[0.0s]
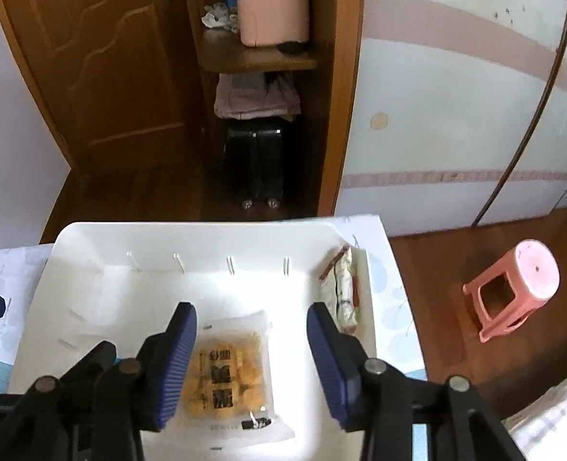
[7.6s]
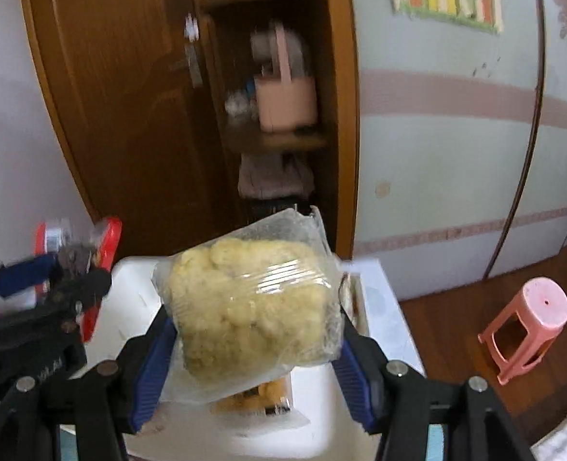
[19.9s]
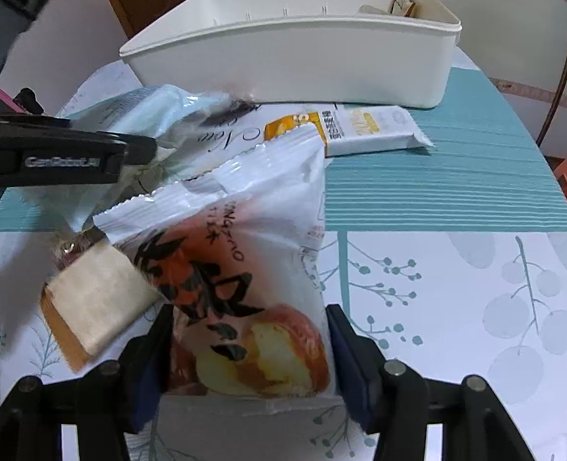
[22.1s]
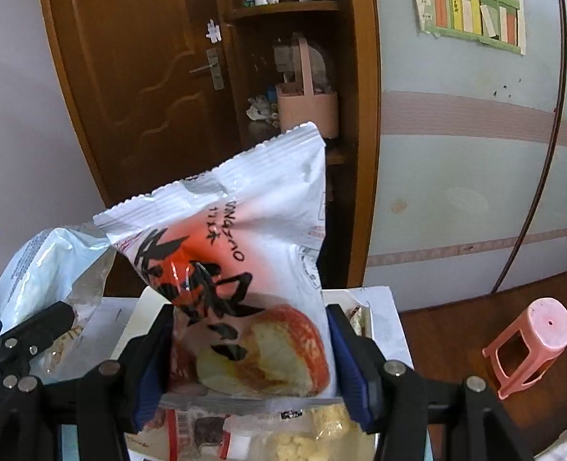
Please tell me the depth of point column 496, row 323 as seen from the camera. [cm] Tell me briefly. Close to 105 cm.
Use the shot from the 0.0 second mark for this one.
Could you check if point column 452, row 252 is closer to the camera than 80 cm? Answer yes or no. no
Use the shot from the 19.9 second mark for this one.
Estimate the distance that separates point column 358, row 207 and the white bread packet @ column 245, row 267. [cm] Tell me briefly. Estimated: 12 cm.
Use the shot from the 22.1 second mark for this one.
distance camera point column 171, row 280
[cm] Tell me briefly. That's 8 cm.
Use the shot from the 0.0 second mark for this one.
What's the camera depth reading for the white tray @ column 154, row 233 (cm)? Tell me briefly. About 27 cm from the camera.
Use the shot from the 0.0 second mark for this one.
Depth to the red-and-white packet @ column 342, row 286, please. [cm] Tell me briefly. Close to 25 cm.
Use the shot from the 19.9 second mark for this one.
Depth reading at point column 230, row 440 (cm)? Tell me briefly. Roughly 12 cm.
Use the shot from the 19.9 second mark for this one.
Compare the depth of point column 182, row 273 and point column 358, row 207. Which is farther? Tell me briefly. Point column 358, row 207 lies farther out.
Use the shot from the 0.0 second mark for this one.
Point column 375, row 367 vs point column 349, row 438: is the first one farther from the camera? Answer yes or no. no
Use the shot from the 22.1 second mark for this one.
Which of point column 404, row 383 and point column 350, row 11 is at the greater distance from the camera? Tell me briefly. I think point column 350, row 11.
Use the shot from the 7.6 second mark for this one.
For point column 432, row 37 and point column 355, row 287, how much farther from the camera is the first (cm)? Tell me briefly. Looks like 24 cm.
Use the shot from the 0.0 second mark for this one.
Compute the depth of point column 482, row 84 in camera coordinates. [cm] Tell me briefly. 60 cm from the camera.
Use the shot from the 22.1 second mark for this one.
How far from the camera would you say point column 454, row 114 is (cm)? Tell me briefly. 66 cm or so.
